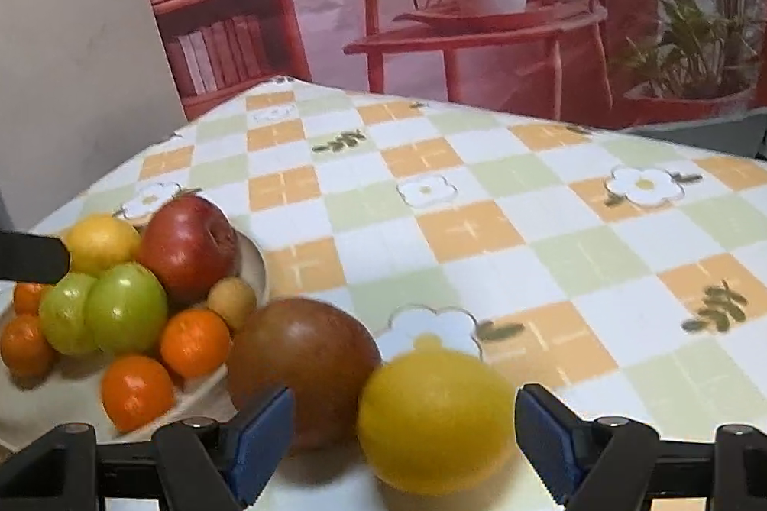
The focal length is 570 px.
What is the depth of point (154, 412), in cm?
23.4
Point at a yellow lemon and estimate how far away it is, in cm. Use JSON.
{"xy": [436, 422], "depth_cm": 18.6}
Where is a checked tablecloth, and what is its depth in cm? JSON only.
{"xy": [633, 271], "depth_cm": 30.1}
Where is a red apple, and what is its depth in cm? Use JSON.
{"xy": [186, 247], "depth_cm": 28.6}
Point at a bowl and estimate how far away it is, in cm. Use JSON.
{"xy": [22, 416], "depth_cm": 25.6}
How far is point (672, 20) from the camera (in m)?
0.909
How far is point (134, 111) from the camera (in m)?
1.108
